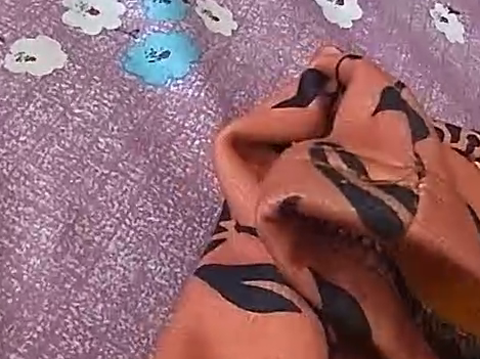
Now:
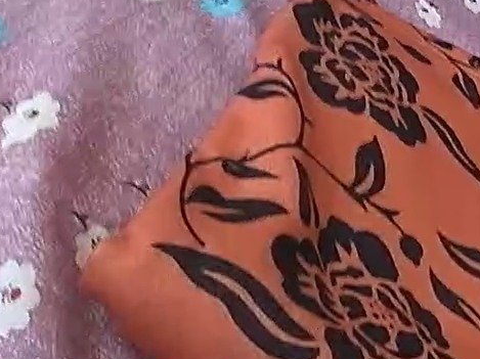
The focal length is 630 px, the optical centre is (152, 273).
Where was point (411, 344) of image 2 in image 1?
out of view
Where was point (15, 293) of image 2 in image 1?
out of view
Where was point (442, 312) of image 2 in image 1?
out of view
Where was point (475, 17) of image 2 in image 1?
out of view
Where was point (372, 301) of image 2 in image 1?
out of view
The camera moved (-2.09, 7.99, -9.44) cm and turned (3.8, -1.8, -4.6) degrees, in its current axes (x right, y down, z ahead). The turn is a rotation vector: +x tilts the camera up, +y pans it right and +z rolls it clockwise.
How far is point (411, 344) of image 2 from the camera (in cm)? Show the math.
Match in image 1: out of view, so can't triangulate
Depth by eye ~ 18.2 cm
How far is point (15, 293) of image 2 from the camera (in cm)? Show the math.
Match in image 1: out of view, so can't triangulate
Depth by eye ~ 16.8 cm
